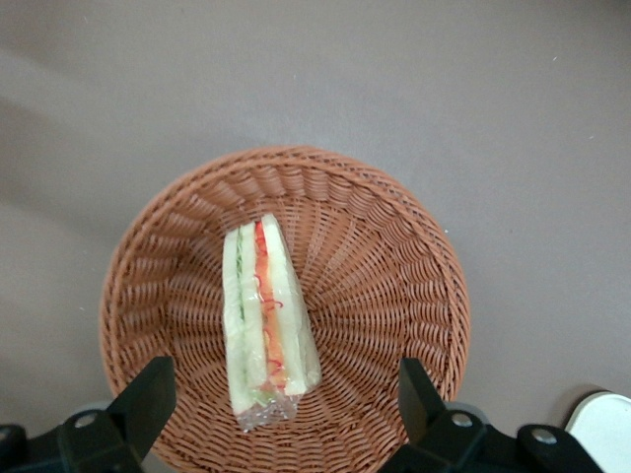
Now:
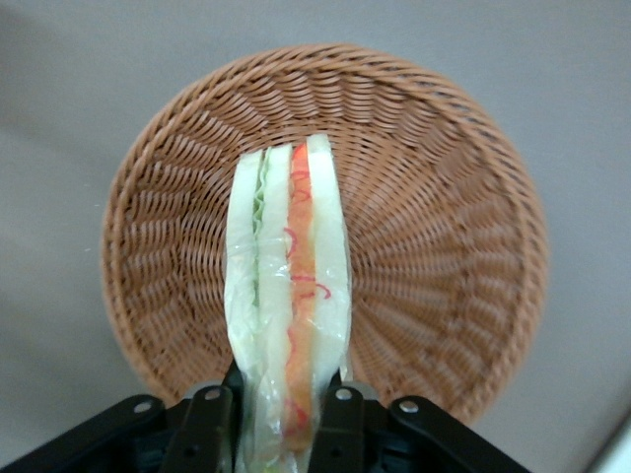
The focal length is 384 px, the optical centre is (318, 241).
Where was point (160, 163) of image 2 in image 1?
[155, 235]
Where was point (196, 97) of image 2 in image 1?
[188, 184]
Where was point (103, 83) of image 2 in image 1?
[105, 167]
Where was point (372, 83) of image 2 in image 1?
[326, 174]
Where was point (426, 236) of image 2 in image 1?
[376, 291]
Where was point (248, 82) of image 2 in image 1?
[230, 173]
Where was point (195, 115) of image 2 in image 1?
[186, 198]
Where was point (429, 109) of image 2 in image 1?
[371, 194]
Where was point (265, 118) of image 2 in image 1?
[242, 198]
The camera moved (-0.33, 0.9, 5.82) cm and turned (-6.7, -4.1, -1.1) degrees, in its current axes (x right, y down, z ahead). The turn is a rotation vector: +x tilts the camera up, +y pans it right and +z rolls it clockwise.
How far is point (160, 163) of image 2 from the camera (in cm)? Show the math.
Match in image 1: (155, 235)
Lens distortion: small
Without the rotation = (155, 235) rotated by (6.7, 4.1, 1.1) degrees = (186, 188)
Shift in x = 186 - 160 = 26 px
Pixels from centre = 186 - 318 = -132 px
Depth = (focal length * move right - pixels from centre * move ahead) / shift = (384 * (-0.33) - (-132) * 5.82) / 26 = (-126.72 - (-768.24)) / 26 = 641.52 / 26 = 24.7 cm
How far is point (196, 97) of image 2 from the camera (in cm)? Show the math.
Match in image 1: (188, 184)
Lens distortion: small
Without the rotation = (188, 184) rotated by (6.7, 4.1, 1.1) degrees = (217, 137)
Shift in y = 137 - 97 = 40 px
Pixels from centre = 137 - 241 = -104 px
Depth = (focal length * move down - pixels from centre * move ahead) / shift = (384 * 0.9 - (-104) * 5.82) / 40 = (345.6 - (-605.28)) / 40 = 950.88 / 40 = 23.8 cm
